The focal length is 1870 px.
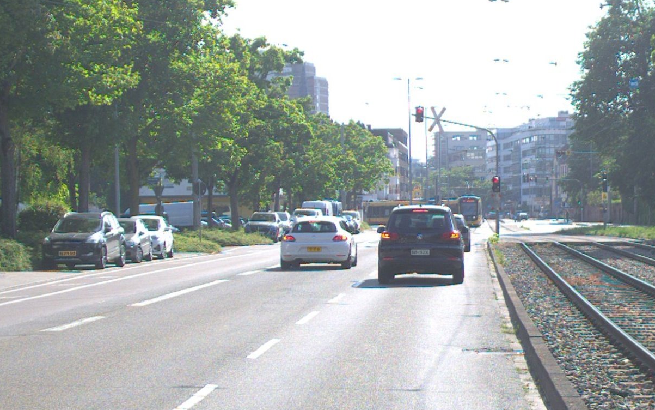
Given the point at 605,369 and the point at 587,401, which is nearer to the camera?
the point at 587,401

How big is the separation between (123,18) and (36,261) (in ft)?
33.1

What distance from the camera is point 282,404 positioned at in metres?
15.0

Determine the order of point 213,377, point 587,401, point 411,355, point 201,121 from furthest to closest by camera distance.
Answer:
point 201,121 → point 411,355 → point 213,377 → point 587,401

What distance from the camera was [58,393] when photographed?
15696 mm

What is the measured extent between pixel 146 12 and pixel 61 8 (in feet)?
14.4

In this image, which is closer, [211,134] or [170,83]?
[170,83]

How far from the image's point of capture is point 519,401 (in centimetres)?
1538

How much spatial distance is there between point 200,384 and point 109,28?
140 ft

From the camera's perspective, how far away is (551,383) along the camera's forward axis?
682 inches

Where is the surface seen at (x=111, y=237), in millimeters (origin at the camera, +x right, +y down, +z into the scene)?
(-6425, 976, 55735)

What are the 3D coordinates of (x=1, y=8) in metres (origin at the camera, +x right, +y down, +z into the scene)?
(-10.08, -6.01, 58.26)

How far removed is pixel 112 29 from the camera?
5864 centimetres

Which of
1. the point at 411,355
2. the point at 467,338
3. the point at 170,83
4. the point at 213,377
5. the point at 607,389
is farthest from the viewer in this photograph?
the point at 170,83

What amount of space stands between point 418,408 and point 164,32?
179 ft

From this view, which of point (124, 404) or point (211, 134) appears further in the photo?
point (211, 134)

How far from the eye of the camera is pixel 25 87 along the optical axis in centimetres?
5821

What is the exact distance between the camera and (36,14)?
54807 millimetres

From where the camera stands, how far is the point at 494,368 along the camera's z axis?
18.6 m

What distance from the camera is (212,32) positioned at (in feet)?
228

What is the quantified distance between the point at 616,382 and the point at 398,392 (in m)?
1.95

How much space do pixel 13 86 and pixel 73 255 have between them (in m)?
5.39

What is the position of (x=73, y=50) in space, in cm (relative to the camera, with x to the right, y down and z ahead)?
(-744, -448, 5505)
